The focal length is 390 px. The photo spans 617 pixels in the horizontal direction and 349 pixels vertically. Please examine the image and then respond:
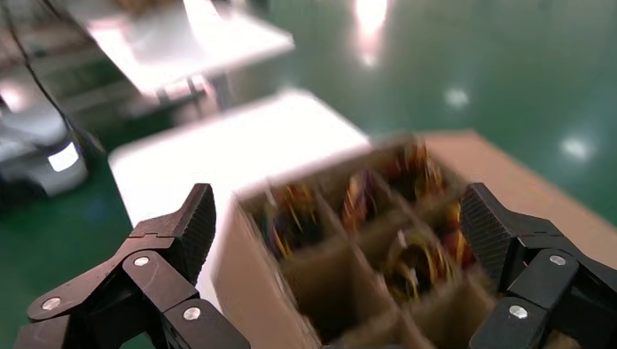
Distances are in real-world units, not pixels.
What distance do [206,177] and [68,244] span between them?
3.908 ft

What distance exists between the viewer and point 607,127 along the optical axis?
1.901m

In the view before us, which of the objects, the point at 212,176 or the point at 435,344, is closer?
the point at 435,344

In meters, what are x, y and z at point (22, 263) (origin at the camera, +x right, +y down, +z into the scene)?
(-1.239, 0.386, 1.670)

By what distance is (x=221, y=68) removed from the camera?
4.506 feet

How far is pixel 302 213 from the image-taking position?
18.59 inches

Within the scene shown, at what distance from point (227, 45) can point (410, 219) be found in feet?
4.184

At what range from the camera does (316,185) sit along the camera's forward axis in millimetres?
478

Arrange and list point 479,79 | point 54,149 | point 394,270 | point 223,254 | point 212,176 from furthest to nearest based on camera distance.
point 479,79 > point 54,149 > point 212,176 > point 223,254 > point 394,270

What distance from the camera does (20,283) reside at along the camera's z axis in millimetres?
1594

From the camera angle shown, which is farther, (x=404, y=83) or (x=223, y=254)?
(x=404, y=83)

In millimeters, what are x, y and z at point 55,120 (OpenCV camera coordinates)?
(-1258, -267, 1916)

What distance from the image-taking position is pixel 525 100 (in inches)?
83.86

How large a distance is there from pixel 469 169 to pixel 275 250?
29.3 centimetres

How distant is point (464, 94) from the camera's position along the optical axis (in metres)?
2.224

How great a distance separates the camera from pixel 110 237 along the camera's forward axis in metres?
1.766

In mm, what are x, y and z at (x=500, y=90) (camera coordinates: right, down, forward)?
(1111, -486, 2220)

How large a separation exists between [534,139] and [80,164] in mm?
2285

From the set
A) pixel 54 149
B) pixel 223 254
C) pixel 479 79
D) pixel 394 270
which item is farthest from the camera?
pixel 479 79

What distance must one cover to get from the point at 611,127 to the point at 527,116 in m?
0.384

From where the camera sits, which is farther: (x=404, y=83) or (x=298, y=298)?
(x=404, y=83)

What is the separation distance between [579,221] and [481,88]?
1996 mm

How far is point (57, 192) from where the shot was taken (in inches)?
76.58
